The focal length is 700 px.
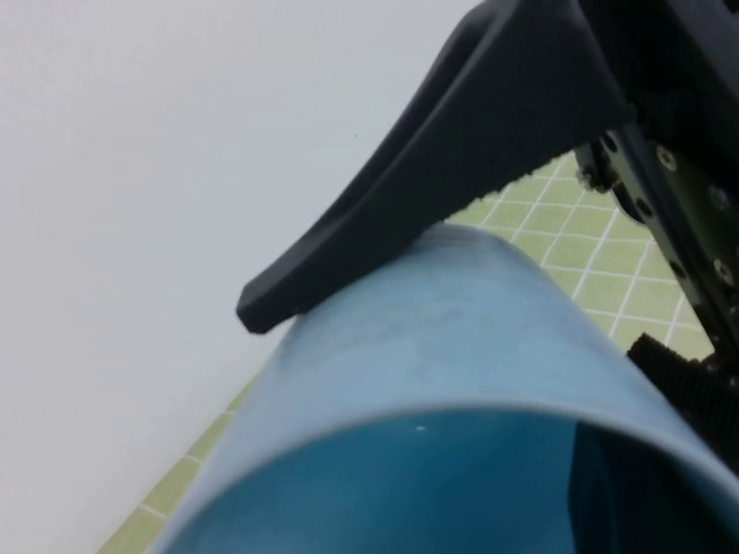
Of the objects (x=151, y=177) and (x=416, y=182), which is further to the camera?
(x=151, y=177)

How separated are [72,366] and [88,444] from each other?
6.4cm

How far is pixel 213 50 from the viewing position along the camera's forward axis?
553 mm

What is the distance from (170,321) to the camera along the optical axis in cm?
56.2

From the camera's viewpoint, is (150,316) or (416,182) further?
(150,316)

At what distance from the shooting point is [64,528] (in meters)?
0.519

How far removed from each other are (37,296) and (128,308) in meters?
0.070

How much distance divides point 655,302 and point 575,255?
99 mm

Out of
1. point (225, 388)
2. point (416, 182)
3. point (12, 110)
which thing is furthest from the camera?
point (225, 388)

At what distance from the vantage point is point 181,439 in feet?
1.936

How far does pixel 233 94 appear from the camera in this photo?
575 mm

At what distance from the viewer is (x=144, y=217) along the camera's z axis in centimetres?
53.0

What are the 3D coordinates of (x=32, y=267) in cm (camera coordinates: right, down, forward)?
(-22.5, -1.1, 47.1)

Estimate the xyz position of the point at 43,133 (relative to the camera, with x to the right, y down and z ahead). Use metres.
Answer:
(-0.215, -0.098, 0.463)

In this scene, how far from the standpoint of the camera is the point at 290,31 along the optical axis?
0.611 m

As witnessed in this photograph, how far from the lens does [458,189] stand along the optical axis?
113 mm

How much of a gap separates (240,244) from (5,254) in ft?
0.636

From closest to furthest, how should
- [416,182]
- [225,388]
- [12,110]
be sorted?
[416,182] → [12,110] → [225,388]

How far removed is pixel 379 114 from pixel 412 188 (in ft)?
2.048

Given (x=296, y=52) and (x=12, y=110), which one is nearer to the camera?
(x=12, y=110)

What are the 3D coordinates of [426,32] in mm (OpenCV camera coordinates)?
(59, -269, 757)

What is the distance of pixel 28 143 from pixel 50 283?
94 millimetres

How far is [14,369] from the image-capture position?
1.548ft
